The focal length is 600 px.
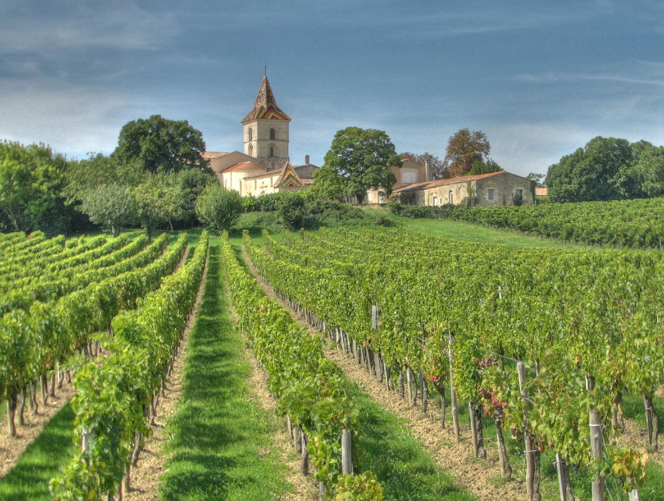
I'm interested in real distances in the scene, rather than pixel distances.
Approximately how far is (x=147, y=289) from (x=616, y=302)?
13864 mm

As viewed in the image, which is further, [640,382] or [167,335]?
[167,335]

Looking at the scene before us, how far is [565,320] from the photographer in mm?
10227

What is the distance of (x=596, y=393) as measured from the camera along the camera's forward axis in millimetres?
6000

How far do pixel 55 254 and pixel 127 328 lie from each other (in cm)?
2714

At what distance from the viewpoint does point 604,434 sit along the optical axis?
6.02 metres

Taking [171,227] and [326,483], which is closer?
[326,483]

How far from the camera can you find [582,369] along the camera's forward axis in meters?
8.02

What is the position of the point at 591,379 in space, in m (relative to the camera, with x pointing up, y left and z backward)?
(-1.95, -3.91, -9.04)

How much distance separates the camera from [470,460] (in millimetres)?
7570

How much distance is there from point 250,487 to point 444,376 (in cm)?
347

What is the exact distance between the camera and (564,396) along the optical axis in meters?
6.08

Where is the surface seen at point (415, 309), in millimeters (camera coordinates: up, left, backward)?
(-1158, -1645, -11766)

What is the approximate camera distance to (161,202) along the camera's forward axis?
49125mm

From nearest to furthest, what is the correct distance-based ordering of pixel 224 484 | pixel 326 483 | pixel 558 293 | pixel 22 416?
pixel 326 483 < pixel 224 484 < pixel 22 416 < pixel 558 293

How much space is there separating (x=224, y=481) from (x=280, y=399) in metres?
1.13

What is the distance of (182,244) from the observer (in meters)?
37.5

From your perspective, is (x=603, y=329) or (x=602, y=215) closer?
(x=603, y=329)

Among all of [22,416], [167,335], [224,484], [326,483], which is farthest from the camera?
[167,335]

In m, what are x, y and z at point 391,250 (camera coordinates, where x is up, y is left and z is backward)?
(-0.02, -2.93, -29.66)

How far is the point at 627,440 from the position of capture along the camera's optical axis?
809 cm

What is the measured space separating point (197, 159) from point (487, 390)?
204 ft

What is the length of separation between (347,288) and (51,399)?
6556mm
